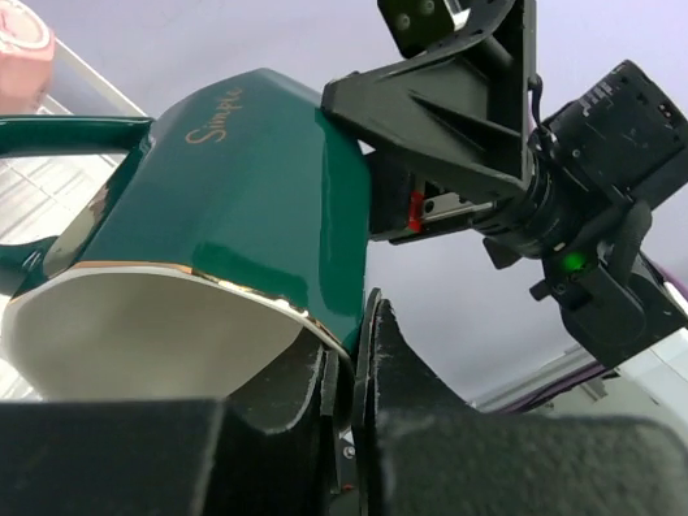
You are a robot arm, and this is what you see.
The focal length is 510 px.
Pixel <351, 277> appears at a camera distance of 128 mm.
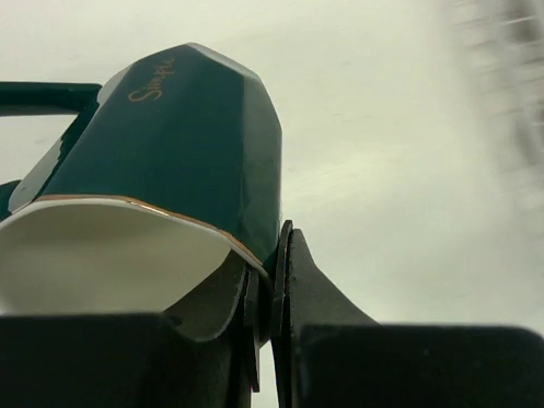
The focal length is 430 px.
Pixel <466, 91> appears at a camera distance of 434 mm.
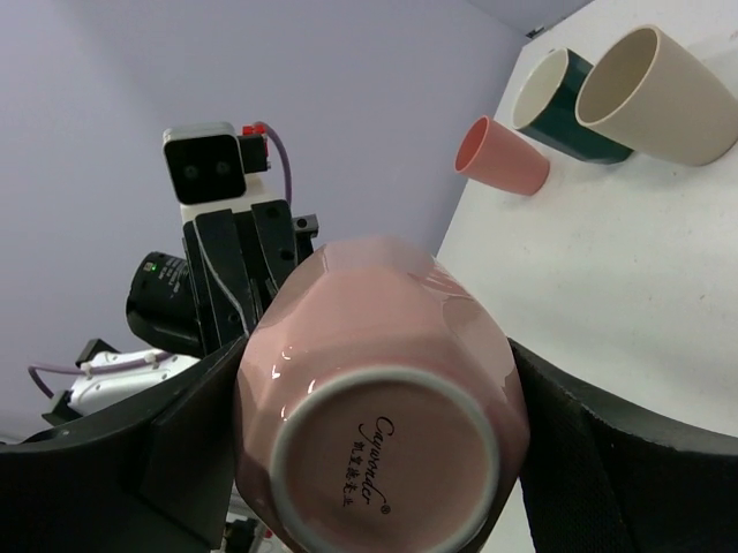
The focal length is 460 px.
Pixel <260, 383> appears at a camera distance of 93 mm.
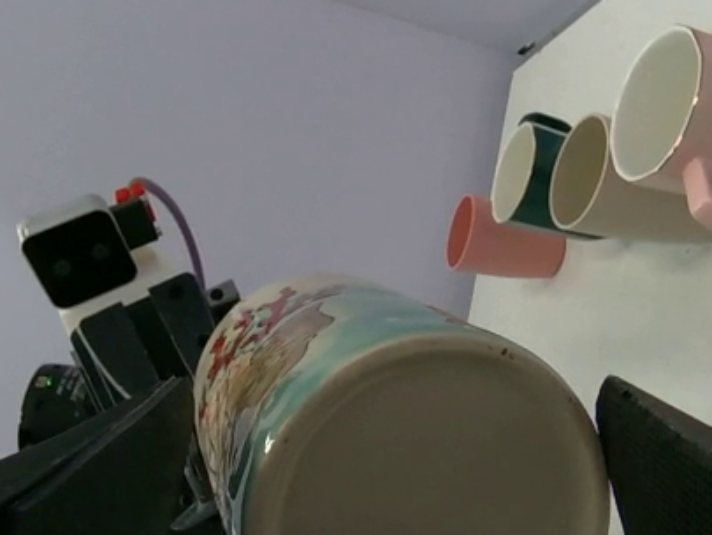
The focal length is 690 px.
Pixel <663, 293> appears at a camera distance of 502 mm.
